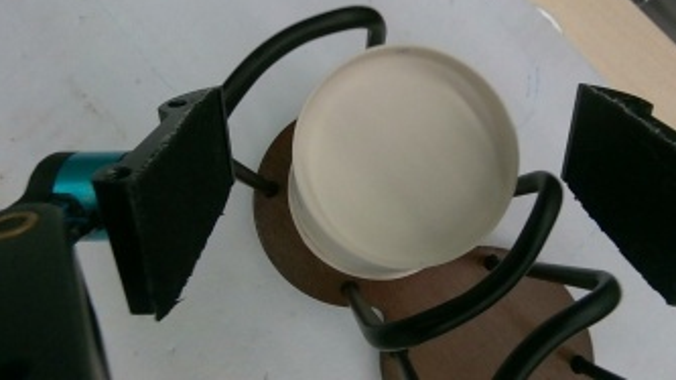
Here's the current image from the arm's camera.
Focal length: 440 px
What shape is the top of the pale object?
Round, like a disc

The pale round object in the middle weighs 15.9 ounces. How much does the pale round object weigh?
15.9 ounces

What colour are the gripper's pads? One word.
Black

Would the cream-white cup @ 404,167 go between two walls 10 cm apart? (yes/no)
Yes

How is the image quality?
The image is slightly soft and grainy, with muted lighting.

